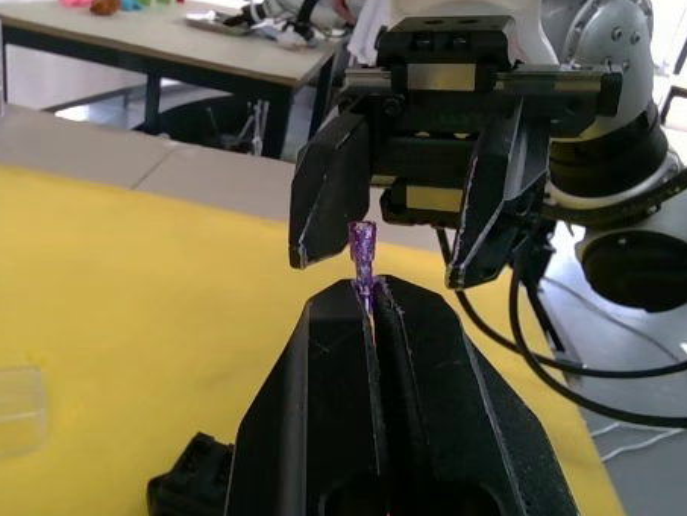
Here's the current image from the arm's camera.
Input: Which would the camera see as farther away: the surface at <640, 260> or the surface at <486, 131>?
Output: surface at <640, 260>
Input: The surface at <419, 358> or the surface at <414, 213>, which one's closer?
Output: surface at <419, 358>
Input: I'd like the distance from the camera to the surface at <304, 260>. In centimeters, please. Digits only.
Output: 13.4
